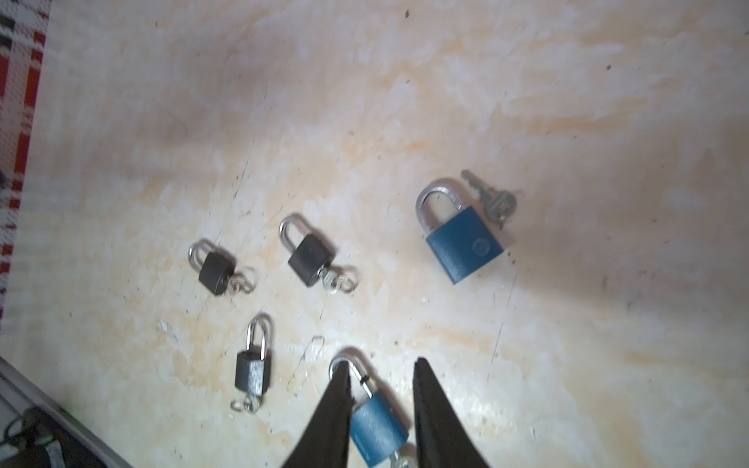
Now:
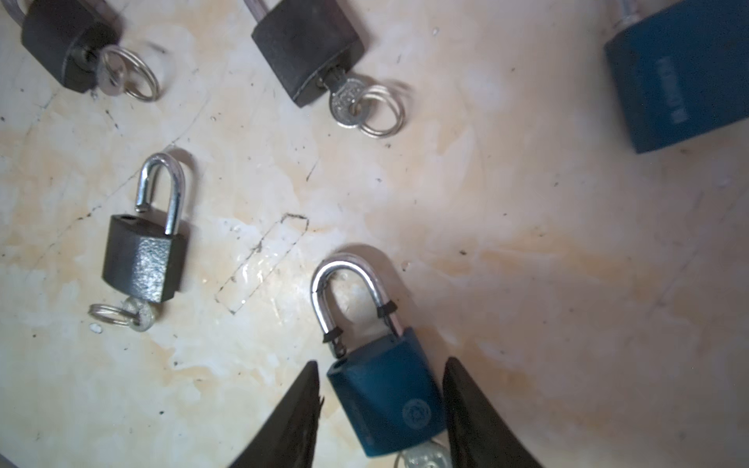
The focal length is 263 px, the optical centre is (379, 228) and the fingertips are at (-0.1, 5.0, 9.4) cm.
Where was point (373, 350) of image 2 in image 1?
[362, 403]
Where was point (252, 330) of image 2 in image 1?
[306, 404]
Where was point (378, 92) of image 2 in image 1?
[343, 274]
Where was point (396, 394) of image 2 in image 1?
[375, 425]
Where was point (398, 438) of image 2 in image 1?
[378, 452]
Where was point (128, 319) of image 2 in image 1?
[247, 408]
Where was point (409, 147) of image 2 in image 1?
[361, 295]
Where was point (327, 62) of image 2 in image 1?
[318, 269]
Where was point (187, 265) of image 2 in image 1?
[271, 372]
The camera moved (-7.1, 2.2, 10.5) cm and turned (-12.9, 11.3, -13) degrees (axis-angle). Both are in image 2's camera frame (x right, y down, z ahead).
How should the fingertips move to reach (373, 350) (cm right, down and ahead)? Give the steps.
In image 1: (362, 403)
Lens distortion: small
Without the rotation = (362, 403) rotated by (12.9, -11.3, 13) degrees = (283, 320)
Parallax in x = 283 - 373 = -90 px
Pixels from centre = 283 - 379 = -96 px
Depth = (focal length * move right - pixels from centre * move ahead) / parallax = (263 * (-7.1) - (-96) * 10.5) / (-90) = (-1867.3 - (-1008)) / (-90) = -859.3 / (-90) = 9.5 cm
Right of the camera: about -0.2 cm
Down from the camera: about 4.1 cm
Offset = (right, down, depth) - fingertips = (-0.2, 4.1, 9.5) - (-0.1, 5.0, 9.4) = (-0.1, -0.9, 0.1) cm
Would closing now pinch that exact spot? maybe
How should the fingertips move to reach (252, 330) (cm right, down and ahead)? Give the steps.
In image 1: (306, 404)
Lens distortion: small, but non-square pixels can throw off triangulation
Depth: about 11.8 cm
Right of the camera: about -5.7 cm
Down from the camera: about 4.3 cm
Offset = (right, down, depth) - fingertips = (-5.7, 4.3, 11.8) - (-0.1, 5.0, 9.4) = (-5.6, -0.7, 2.4) cm
Would closing now pinch that exact spot? no
